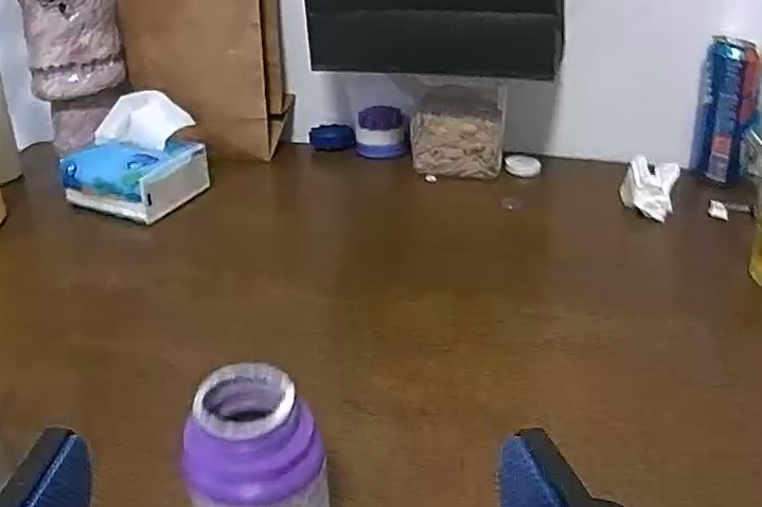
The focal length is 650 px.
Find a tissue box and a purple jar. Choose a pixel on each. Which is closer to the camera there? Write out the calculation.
Tissue box: pixel (113, 178), depth ≈ 63.5 cm
Purple jar: pixel (254, 469), depth ≈ 25.1 cm
Depths: 25.1 < 63.5
Closer: purple jar
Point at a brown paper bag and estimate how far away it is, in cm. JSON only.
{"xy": [201, 6], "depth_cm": 71.8}
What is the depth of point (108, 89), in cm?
79.7
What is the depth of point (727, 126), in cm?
58.5
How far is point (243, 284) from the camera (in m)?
0.531
